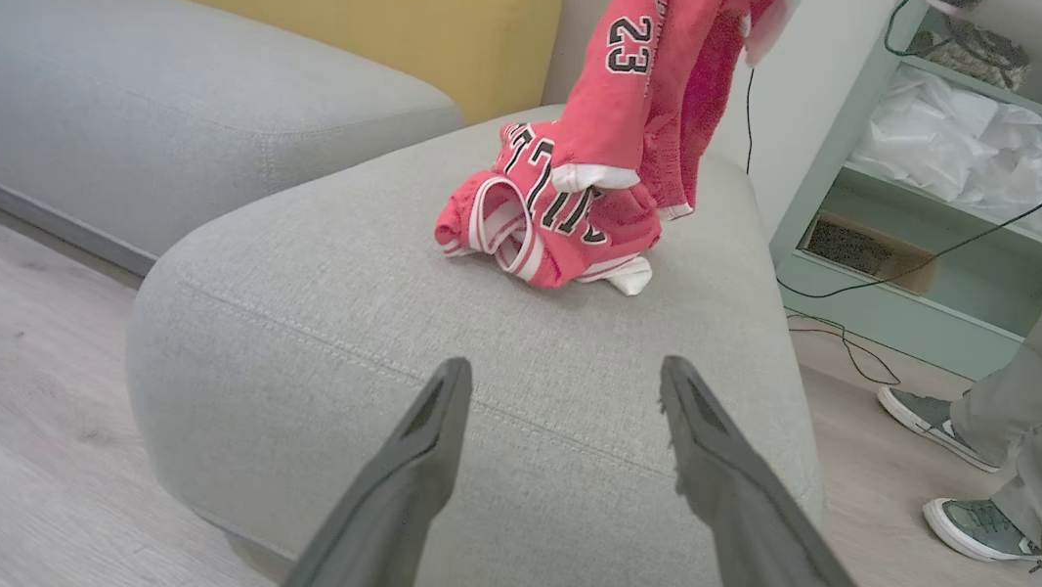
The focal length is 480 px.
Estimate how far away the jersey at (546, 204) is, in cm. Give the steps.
Physical size ≈ 15.3 cm
Endpoints: (470, 177), (654, 243)
Apparent size = √((654 - 470)² + (243 - 177)²) = 195 px
Distance = focal length · physical size / apparent size = 480 · 15.3 / 195 = 37.7 cm
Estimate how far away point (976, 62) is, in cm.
109.7
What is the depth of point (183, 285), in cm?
33.9
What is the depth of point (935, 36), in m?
1.122
